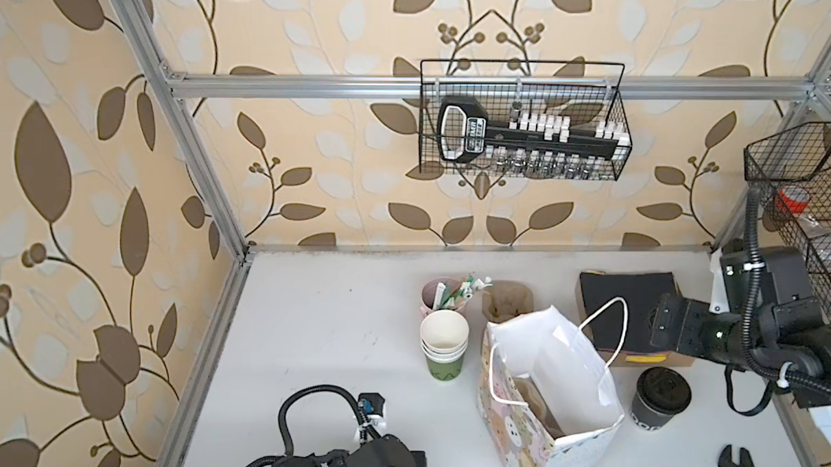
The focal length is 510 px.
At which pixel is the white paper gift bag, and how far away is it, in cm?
(550, 411), 90.0 cm
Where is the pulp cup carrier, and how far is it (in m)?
(532, 396), 0.918 m
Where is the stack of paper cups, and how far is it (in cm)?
(443, 337), 96.7 cm
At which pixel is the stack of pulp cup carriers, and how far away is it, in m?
(504, 300), 1.103 m
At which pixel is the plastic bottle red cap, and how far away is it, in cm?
(823, 233), 70.4 cm
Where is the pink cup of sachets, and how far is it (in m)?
(437, 293), 0.900 m
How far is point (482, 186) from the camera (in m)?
1.125
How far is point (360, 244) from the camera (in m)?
1.254
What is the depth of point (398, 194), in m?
1.136
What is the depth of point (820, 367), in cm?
41.5
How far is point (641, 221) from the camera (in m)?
1.193
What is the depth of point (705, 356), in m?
0.591
